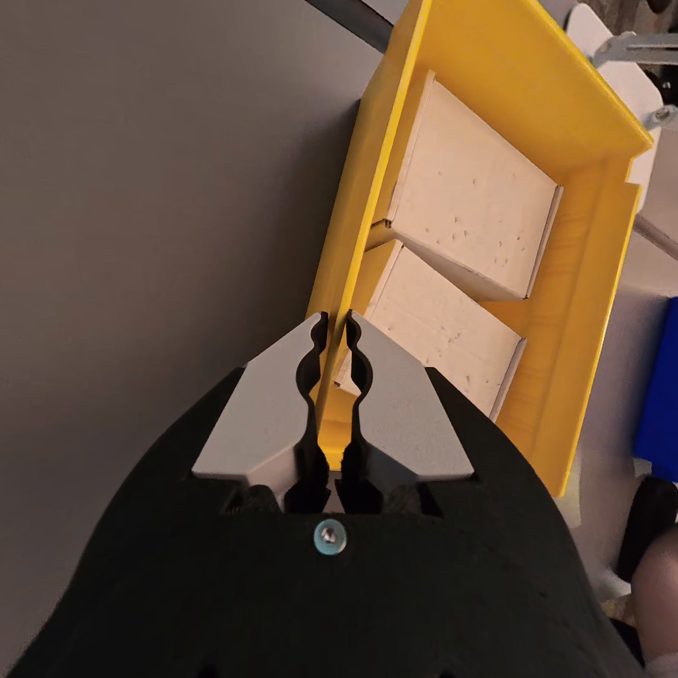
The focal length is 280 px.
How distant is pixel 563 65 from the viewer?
0.172m

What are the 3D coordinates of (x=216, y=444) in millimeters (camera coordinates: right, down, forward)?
(-30, 26, 71)

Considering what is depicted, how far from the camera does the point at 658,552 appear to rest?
0.461 m

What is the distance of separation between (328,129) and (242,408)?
9.04 inches

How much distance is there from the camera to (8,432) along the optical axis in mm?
164

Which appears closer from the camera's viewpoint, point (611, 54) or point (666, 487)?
point (611, 54)

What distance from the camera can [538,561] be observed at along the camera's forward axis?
0.050 m

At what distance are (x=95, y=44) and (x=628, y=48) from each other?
1.526ft

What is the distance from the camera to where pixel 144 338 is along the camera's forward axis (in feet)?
0.609

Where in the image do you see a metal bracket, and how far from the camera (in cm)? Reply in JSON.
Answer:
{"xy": [631, 44], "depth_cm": 28.3}

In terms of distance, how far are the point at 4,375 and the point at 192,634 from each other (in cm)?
20.8

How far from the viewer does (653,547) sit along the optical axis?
472mm

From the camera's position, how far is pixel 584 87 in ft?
0.592

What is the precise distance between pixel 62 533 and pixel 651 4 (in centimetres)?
295.8

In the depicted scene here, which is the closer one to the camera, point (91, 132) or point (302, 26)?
point (91, 132)

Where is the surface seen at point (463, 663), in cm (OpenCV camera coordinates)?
(1.7, 4.3, 3.8)

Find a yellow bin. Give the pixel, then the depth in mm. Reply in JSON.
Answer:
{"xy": [572, 279], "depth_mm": 231}

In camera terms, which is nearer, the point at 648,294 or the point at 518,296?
the point at 518,296

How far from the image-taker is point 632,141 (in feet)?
0.677
